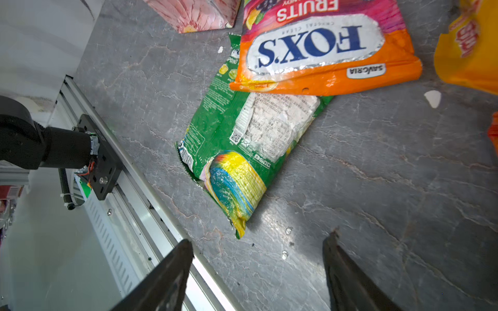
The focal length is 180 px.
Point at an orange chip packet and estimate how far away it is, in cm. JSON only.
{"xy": [324, 48], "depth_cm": 12.9}
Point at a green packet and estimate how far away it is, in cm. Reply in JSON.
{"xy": [246, 130], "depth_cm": 15.9}
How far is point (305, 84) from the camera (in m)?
0.140
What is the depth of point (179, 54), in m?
0.269
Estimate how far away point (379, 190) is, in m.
0.133
